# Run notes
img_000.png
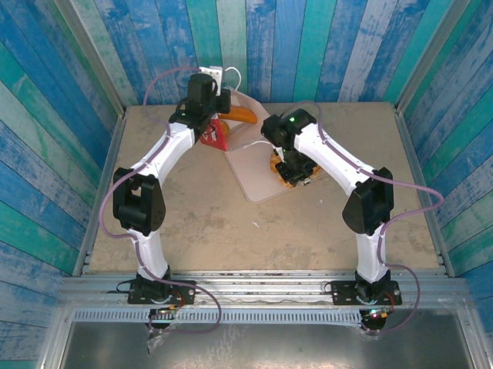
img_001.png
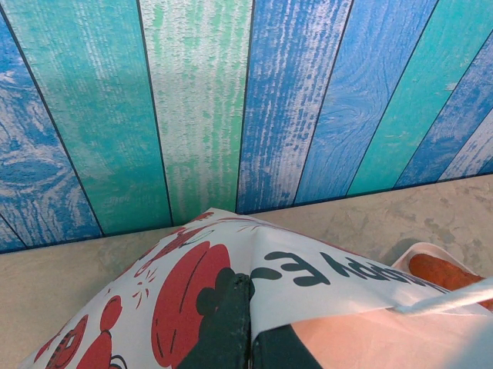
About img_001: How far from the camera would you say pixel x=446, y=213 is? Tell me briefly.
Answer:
47.7 cm.
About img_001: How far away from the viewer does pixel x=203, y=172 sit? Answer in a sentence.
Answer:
It's 38.5 cm away.
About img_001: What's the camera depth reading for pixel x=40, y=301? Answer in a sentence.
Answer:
It's 33.6 cm away.
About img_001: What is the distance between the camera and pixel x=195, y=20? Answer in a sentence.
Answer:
That's 25.3 cm.
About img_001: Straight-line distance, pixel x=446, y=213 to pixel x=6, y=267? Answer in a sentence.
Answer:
They're about 62.2 cm apart.
